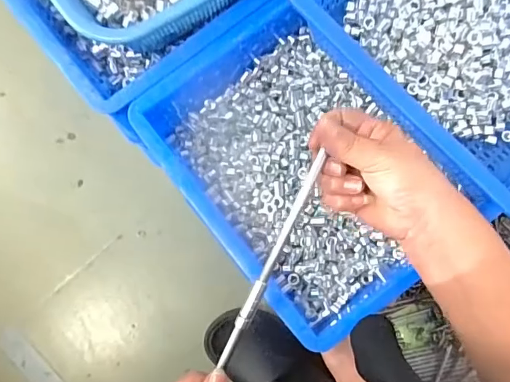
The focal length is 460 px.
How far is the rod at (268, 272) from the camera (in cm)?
37.1
